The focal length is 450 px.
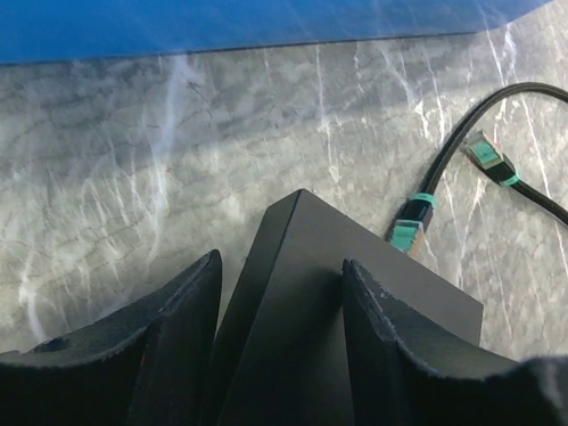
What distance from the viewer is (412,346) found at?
76 mm

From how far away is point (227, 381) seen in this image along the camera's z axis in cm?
12.3

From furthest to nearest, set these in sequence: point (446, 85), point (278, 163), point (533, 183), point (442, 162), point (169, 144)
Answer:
point (533, 183)
point (446, 85)
point (442, 162)
point (278, 163)
point (169, 144)

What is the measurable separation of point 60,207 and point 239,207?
0.196 feet

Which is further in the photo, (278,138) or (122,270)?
(278,138)

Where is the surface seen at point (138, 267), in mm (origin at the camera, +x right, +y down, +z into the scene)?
(-46, 17, 143)

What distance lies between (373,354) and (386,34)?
194 millimetres

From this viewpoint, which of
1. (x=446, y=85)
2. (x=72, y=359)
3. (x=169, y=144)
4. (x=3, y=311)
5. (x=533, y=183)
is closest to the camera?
(x=72, y=359)

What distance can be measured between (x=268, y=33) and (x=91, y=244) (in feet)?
0.341

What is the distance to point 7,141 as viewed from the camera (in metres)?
0.133

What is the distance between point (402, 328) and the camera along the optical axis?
8.6cm

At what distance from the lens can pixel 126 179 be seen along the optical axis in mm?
149

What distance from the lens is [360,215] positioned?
0.650 ft

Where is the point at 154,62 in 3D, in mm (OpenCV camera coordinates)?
(-48, -56, 166)

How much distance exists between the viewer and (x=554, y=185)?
0.300m

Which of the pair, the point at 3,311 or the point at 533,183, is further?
the point at 533,183

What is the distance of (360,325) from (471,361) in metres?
0.038

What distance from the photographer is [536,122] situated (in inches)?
12.23

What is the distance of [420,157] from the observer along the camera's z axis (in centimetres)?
23.1

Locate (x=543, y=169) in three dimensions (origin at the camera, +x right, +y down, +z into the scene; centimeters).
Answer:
(17.8, -3.0, 29.7)

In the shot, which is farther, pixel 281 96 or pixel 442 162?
pixel 442 162

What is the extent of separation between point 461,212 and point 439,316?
3.33 inches

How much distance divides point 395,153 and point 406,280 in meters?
0.079
